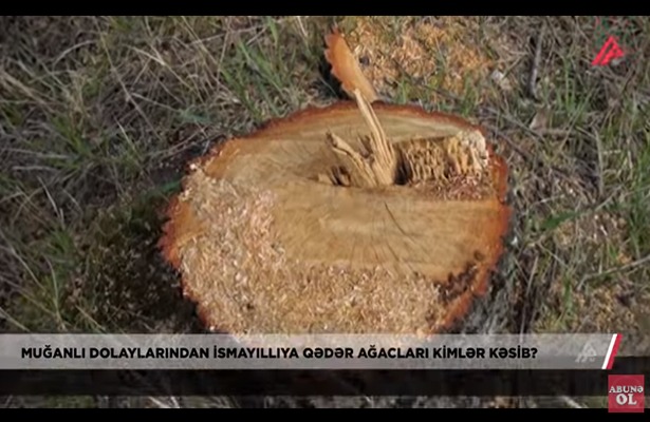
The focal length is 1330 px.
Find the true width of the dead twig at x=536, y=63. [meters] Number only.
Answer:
0.009
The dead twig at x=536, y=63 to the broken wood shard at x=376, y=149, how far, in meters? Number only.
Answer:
0.503
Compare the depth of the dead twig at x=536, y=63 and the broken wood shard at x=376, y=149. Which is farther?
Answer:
dead twig
